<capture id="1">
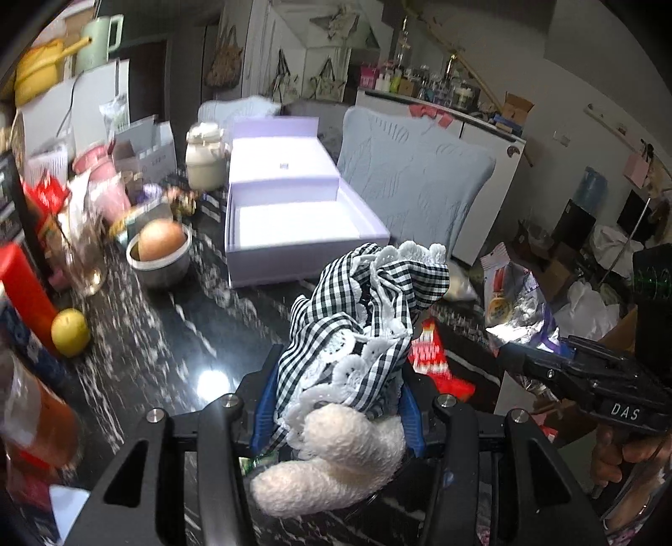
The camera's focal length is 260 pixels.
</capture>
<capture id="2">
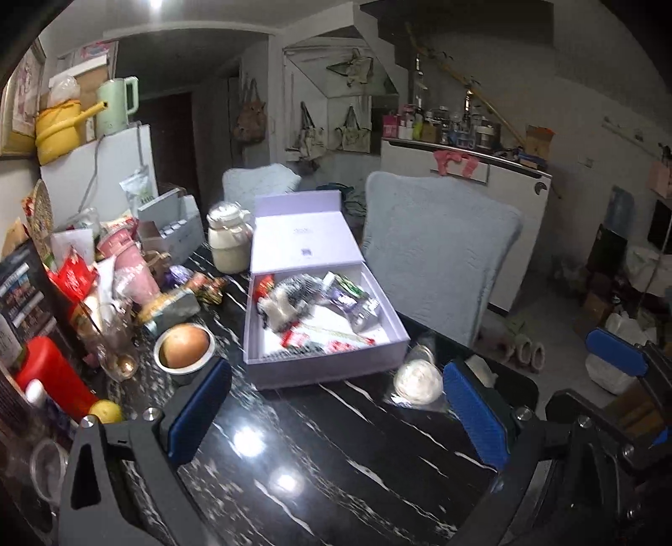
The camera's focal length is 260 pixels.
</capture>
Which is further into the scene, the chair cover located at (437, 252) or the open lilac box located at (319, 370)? the chair cover
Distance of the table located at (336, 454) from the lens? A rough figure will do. 0.25 metres
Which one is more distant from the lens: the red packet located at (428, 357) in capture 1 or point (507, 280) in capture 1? the red packet located at (428, 357) in capture 1
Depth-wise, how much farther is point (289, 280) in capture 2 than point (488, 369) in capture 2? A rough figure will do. 0.14 metres
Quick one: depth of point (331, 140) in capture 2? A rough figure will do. 2.22 metres
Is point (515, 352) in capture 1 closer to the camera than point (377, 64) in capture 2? yes
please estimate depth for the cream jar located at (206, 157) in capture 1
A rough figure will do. 0.45 metres
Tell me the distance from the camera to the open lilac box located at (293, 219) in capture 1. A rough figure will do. 0.46 metres
